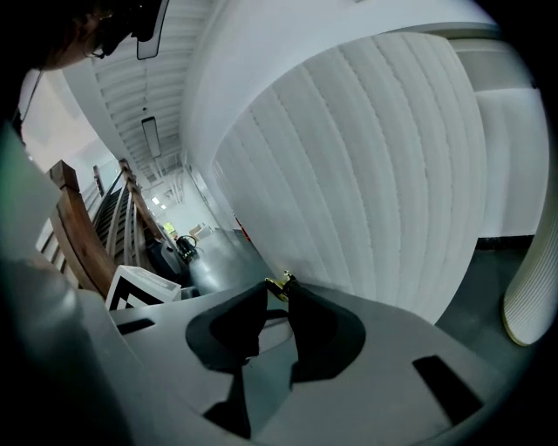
distance from camera to the spot at pixel 195,145? Round it. Tell me briefly. Answer: 1.9 metres or so.
Tell me which of the spot at pixel 212,186 and the spot at pixel 185,251 is more distant from the lens. Answer in a sentence. Answer: It's the spot at pixel 185,251.
Taking 0.8 metres as the threshold, is the spot at pixel 212,127 beyond it from the camera? Answer yes or no. Answer: yes
